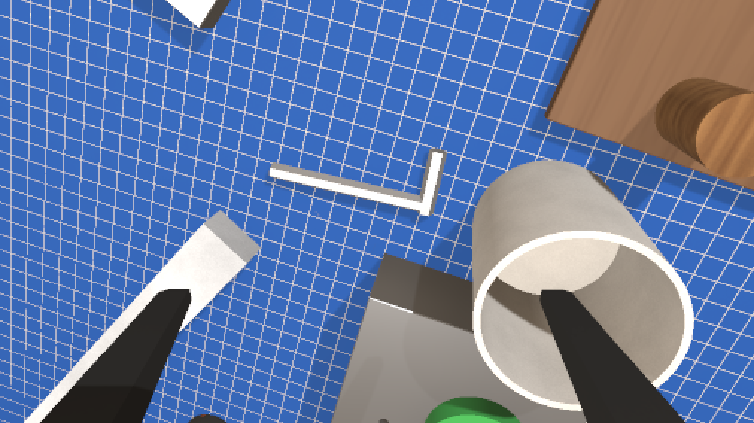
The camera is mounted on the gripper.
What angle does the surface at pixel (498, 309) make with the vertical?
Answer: 0 degrees
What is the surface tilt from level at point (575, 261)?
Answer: 0 degrees
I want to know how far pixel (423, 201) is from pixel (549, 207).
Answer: 7.5 centimetres
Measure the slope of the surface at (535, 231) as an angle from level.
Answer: 89 degrees
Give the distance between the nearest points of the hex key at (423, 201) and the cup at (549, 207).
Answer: 2.0 centimetres
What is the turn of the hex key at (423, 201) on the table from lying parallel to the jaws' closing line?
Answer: 9 degrees
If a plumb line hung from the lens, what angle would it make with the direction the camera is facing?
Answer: 25 degrees
